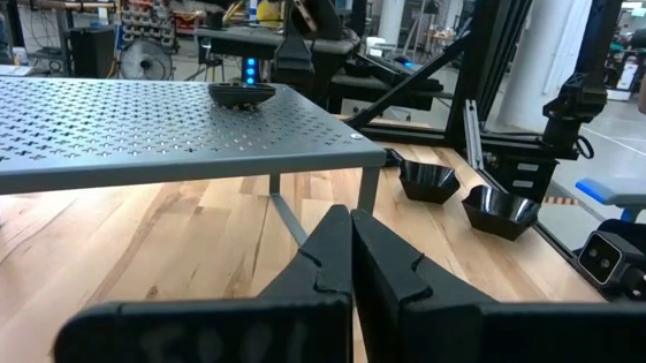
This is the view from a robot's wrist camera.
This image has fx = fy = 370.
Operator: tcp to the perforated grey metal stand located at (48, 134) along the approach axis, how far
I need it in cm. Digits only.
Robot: 12.9
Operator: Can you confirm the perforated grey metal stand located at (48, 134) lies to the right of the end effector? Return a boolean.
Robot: false
